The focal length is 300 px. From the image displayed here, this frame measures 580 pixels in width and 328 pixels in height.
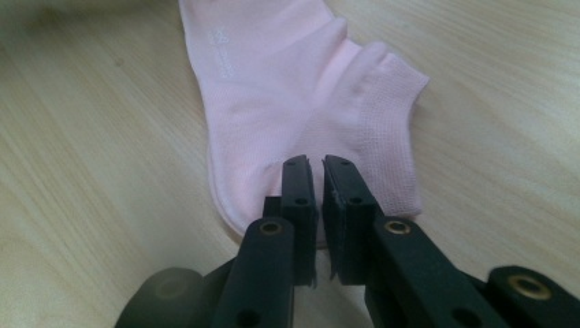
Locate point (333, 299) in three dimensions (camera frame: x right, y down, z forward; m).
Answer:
(0.014, 0.045, 0.099)

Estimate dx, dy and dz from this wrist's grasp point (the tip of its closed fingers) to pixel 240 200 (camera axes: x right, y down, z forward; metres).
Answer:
(-0.025, 0.006, -0.013)

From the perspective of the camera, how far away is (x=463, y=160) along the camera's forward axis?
4.80 inches

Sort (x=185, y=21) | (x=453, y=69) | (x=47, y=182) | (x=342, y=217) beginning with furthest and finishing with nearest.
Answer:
1. (x=185, y=21)
2. (x=453, y=69)
3. (x=47, y=182)
4. (x=342, y=217)

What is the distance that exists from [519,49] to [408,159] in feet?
0.354

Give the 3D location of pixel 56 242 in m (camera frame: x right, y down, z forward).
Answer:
(-0.090, 0.031, 0.114)

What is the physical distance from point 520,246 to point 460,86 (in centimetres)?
7.7

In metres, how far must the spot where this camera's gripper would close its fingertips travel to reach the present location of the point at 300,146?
0.014

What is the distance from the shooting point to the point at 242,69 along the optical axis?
0.497 ft

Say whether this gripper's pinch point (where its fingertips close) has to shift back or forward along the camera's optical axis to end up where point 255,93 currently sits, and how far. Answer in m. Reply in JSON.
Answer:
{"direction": "forward", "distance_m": 0.022}

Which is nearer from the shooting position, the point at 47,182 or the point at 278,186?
the point at 278,186

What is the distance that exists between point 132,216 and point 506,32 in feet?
0.679

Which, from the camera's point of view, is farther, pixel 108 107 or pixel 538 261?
pixel 108 107

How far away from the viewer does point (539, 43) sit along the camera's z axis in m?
0.154

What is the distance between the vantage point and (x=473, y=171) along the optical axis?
0.391ft

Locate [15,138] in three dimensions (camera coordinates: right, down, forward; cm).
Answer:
(-13.1, -1.2, 14.2)

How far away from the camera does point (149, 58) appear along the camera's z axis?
165 mm

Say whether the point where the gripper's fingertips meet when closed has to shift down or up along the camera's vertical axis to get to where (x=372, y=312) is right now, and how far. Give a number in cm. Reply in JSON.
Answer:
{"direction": "down", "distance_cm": 2.8}

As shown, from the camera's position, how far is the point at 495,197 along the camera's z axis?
11.3cm

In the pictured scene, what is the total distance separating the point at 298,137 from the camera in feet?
0.383

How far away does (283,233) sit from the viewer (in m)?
0.067

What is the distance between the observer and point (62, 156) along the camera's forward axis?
13.5 centimetres

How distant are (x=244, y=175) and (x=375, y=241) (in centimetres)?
5.4

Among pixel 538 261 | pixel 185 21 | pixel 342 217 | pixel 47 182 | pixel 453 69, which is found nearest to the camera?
pixel 342 217

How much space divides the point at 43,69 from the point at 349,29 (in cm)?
17.4

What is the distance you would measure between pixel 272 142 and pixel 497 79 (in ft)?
0.379

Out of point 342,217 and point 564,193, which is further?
point 564,193
